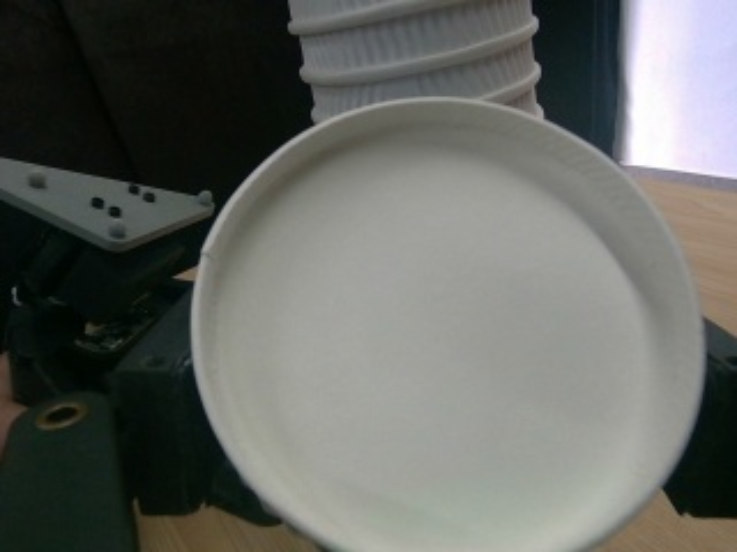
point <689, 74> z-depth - 149.5 centimetres
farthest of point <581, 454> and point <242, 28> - point <242, 28>
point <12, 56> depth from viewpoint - 95.3 centimetres
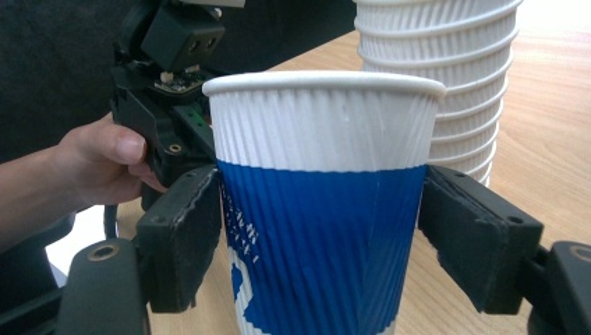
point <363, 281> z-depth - 7.4 centimetres
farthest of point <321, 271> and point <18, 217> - point <18, 217>
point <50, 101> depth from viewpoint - 94.4 centimetres
